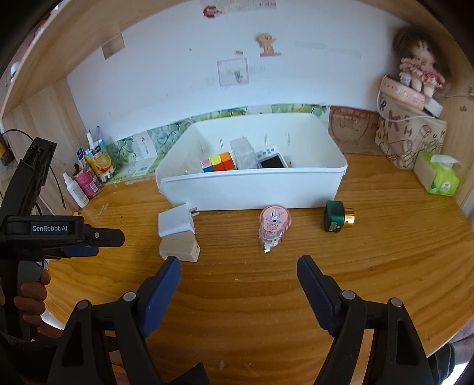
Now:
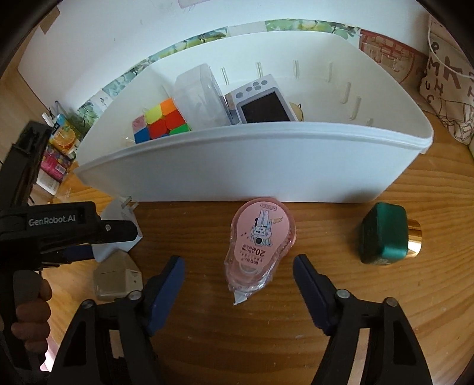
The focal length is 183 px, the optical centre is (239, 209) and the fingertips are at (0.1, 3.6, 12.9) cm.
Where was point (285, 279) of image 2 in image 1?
[287, 241]
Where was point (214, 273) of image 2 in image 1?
[250, 242]
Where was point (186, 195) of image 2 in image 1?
[231, 205]
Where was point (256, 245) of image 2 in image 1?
[273, 223]
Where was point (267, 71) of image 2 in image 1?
[270, 140]
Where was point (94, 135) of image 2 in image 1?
[168, 162]
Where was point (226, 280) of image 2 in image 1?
[259, 241]
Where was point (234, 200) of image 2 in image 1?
[258, 208]
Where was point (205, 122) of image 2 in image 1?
[246, 168]
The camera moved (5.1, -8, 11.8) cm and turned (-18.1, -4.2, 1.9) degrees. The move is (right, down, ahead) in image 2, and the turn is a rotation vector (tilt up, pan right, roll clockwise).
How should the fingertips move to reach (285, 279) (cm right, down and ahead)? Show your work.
Match in image 1: (287, 241)
Lens distortion: small
With the camera's turn undone = (287, 241) rotated by (18.1, 4.2, -1.9) degrees = (302, 181)
Shift in y = 181 − 279 = -98 px
Pixels from centre = 181 − 209 = -28 px
Depth = (focal length × move down − pixels from centre × move ahead) ÷ shift = (183 × (-8) − (-28) × 11.8) ÷ (-98) = (-1464 − (-330.4)) ÷ (-98) = -1133.6 ÷ (-98) = 11.6 cm
Right of the camera ≈ 3.1 cm
Down from the camera ≈ 4.7 cm
Offset = (right, down, depth) − fingertips = (3.1, 4.7, 11.6) − (0.1, 3.6, 12.9) = (3.0, 1.1, -1.3) cm
Between the fingers? maybe
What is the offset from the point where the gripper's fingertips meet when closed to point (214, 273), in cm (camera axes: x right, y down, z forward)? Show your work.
Match in image 1: (250, 242)
Lens distortion: small
With the camera's turn undone = (250, 242) rotated by (18.1, 4.2, -1.9) degrees = (264, 183)
Shift in y = 183 − 273 = -90 px
Pixels from centre = 183 − 209 = -26 px
Depth = (focal length × move down − pixels from centre × move ahead) ÷ shift = (183 × (-8) − (-26) × 11.8) ÷ (-90) = (-1464 − (-306.8)) ÷ (-90) = -1157.2 ÷ (-90) = 12.9 cm
Right of the camera ≈ -1.8 cm
Down from the camera ≈ 4.7 cm
Offset = (right, down, depth) − fingertips = (-1.8, 4.7, 12.9) − (0.1, 3.6, 12.9) = (-1.9, 1.1, 0.0) cm
Between the fingers? yes
